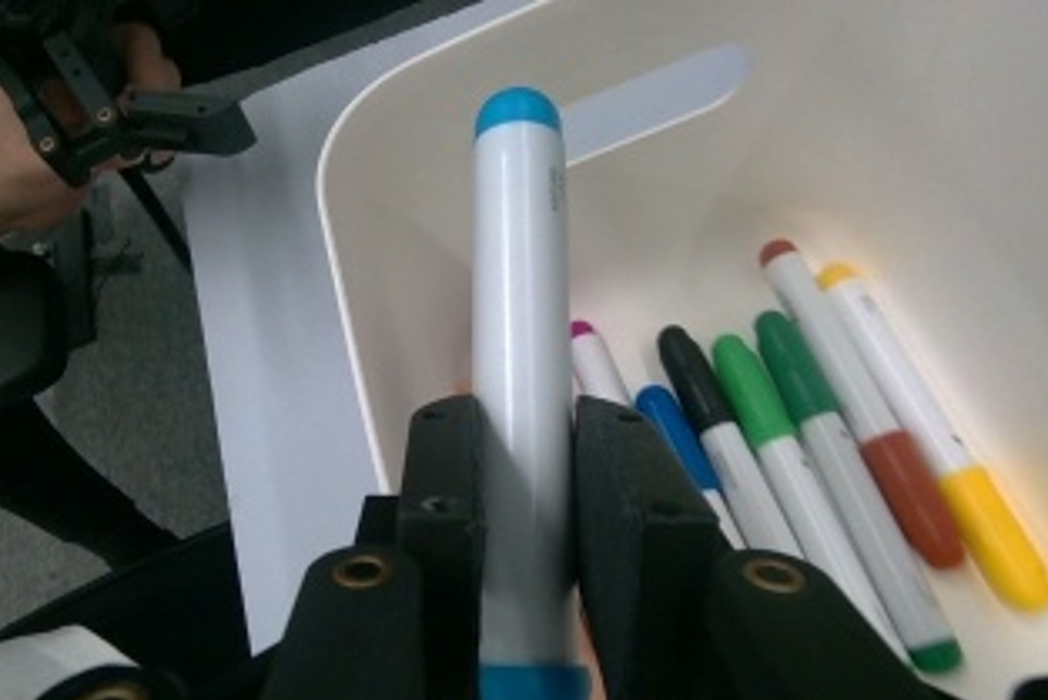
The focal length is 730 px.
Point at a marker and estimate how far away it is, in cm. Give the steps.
Position in the image: (996, 540)
Endpoints: (831, 265), (1036, 607)
Apparent size = sqrt((1036 - 831)^2 + (607 - 265)^2) = 399 px
Physical size: about 13.1 cm
Depth = focal length * physical size / apparent size = 730 * 13.1 / 399 = 24.0 cm
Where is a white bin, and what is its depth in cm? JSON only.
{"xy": [929, 142], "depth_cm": 22.3}
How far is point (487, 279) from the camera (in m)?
0.108
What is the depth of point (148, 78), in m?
0.280
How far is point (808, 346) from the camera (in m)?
0.267
